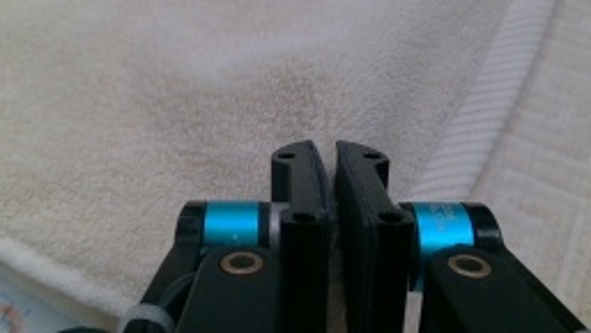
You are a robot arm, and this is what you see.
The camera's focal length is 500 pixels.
[request] between the spot at pixel [150, 217] and the fabric at [134, 24] which is further from camera
[reply] fabric at [134, 24]
[request] How far does the camera sit from the spot at pixel [375, 56]? Give it in inches.
[reply] 6.3
[request] Where along the depth axis is the spot at pixel [88, 221], counting from the camera? Give it in inches.
[reply] 5.0
[request] I need to know: is the spot at pixel [100, 177] over 4 inches from the camera?
[reply] Yes.
